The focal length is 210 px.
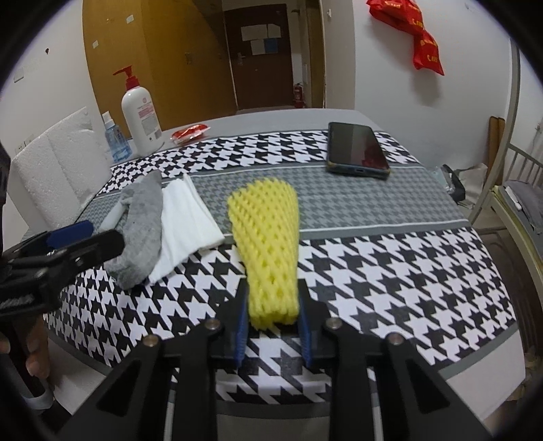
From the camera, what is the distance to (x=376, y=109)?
100.2 cm

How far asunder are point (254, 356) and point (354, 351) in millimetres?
67

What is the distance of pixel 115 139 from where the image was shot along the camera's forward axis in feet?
1.109

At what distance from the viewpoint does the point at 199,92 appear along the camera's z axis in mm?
1715

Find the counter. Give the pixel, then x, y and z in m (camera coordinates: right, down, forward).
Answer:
(390, 271), at (0.087, 0.030, 0.132)

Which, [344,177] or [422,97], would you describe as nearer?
[344,177]

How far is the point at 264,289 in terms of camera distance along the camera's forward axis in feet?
0.326

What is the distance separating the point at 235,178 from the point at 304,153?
100mm

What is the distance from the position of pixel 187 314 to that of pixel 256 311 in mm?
62

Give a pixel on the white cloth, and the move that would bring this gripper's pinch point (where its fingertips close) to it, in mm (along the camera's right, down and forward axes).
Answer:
(190, 224), offset (-70, -42, 38)

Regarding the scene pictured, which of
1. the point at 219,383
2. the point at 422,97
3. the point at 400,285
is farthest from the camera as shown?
the point at 422,97

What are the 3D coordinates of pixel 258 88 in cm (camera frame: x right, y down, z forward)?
(-23.5, -251.4, 305.6)

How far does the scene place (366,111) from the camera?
1023 millimetres

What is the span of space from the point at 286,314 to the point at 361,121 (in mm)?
418

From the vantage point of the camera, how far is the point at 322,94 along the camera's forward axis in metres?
2.204

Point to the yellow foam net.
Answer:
(268, 244)

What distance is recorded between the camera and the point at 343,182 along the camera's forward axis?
211 millimetres

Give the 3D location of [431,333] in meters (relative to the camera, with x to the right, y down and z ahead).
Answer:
(0.105, 0.068, 0.094)

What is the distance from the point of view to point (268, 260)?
0.111 meters

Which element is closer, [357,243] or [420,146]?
[357,243]
